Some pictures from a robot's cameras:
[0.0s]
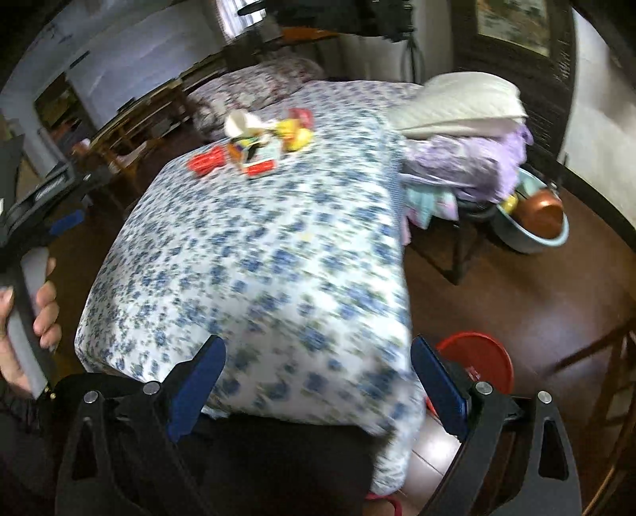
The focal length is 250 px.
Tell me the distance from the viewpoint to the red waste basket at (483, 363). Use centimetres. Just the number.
45.5

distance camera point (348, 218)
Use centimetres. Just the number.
23.7

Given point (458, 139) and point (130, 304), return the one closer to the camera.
point (130, 304)

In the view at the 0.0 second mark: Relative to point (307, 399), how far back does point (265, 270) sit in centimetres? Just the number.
6.8

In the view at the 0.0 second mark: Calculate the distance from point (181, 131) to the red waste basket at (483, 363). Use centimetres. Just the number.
355.0

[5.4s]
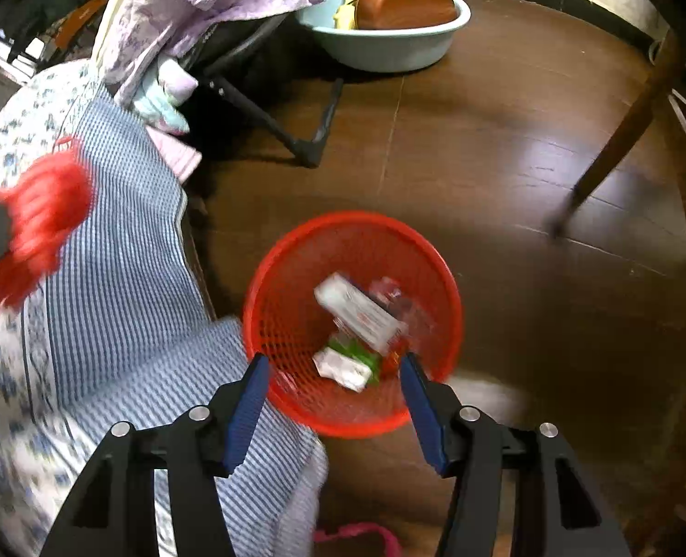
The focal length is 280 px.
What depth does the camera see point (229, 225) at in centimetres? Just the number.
54.1

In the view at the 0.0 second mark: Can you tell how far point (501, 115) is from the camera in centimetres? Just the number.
29.9

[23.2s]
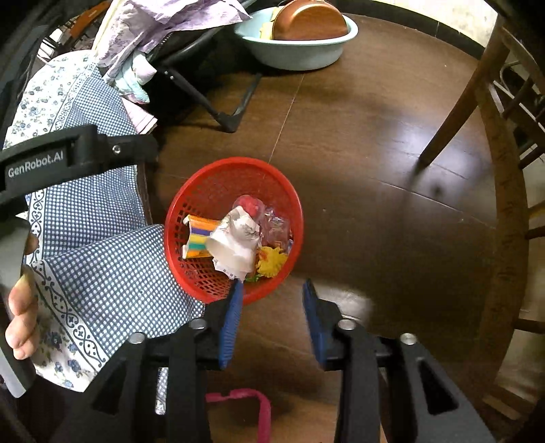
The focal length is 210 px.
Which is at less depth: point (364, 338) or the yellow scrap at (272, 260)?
point (364, 338)

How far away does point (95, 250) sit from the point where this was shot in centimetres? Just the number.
18.0

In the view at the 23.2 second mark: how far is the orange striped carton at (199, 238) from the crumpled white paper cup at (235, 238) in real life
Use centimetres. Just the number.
5.7

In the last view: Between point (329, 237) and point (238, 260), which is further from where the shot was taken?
point (329, 237)

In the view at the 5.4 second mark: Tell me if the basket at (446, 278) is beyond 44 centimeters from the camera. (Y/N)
N

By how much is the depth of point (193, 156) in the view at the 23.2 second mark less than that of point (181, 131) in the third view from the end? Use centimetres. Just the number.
187.2

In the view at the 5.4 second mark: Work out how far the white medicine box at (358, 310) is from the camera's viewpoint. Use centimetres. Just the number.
32.8

